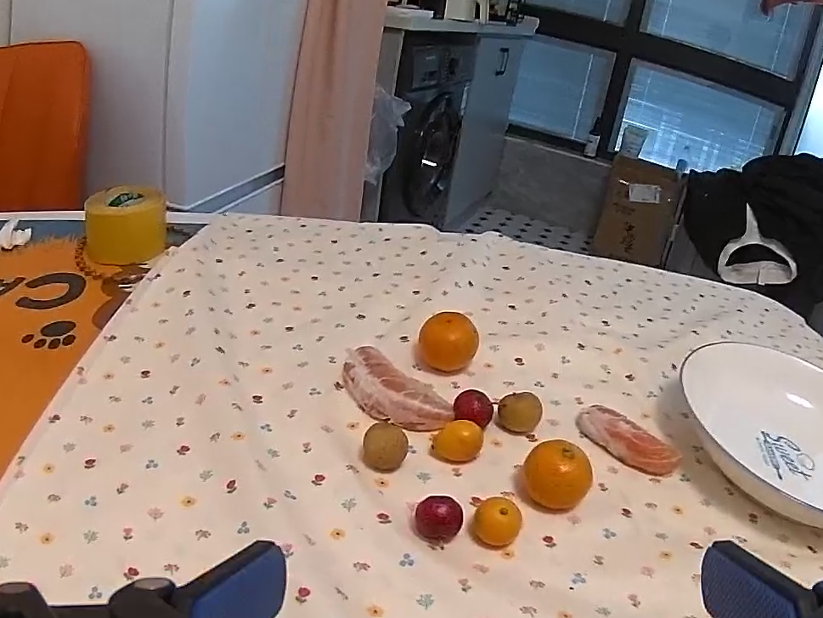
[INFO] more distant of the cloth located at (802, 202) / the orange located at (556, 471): The cloth
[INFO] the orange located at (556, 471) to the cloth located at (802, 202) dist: 47.1 inches
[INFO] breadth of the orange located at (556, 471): 1.5 inches
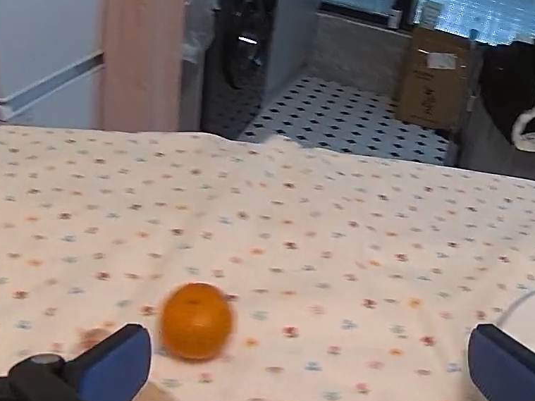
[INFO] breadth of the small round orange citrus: 1.6 inches
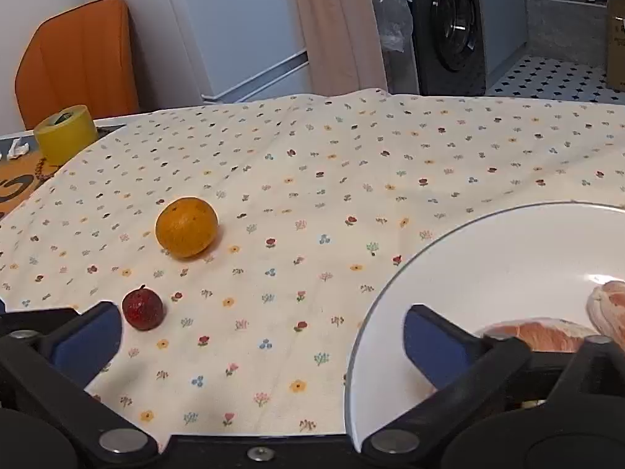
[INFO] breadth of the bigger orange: 1.7 inches
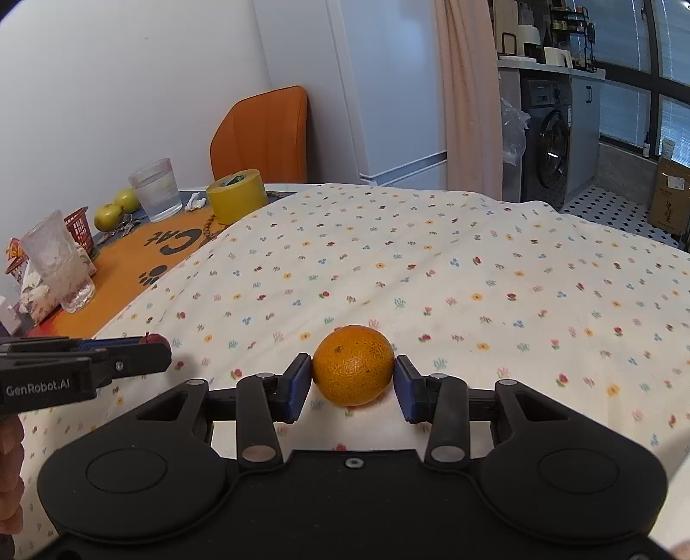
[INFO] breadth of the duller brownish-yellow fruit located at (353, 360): 1.5 inches
